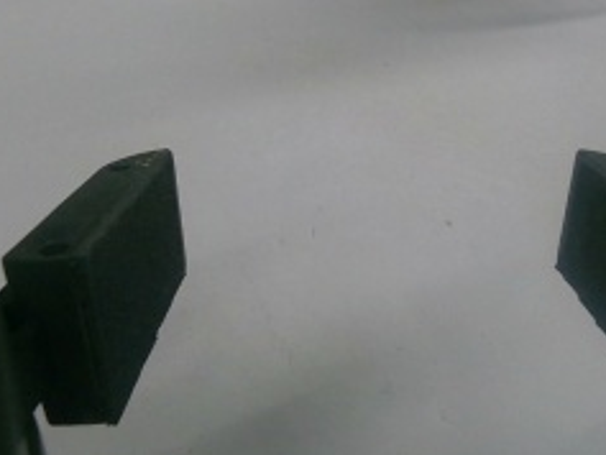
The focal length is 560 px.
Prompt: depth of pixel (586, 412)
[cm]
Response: I'd estimate 13.0cm.

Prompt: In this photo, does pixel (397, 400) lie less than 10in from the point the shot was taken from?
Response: yes

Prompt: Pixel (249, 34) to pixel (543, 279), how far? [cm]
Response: Close to 15.1cm.

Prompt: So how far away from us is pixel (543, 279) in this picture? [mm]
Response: I'd estimate 157mm.

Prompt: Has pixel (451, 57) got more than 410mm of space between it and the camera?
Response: no

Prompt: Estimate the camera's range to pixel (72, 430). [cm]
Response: Approximately 11.8cm.

